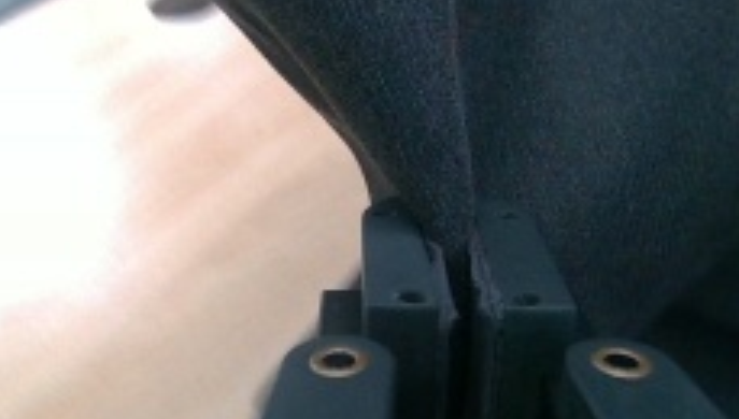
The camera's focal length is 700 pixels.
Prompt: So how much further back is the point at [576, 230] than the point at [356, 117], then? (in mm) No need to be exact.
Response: about 39 mm

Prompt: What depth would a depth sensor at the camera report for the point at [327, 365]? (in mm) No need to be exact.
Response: about 76 mm

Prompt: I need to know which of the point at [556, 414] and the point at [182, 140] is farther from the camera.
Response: the point at [182, 140]

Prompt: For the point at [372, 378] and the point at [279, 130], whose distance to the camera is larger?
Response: the point at [279, 130]

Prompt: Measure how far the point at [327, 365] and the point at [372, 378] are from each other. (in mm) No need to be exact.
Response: about 7 mm

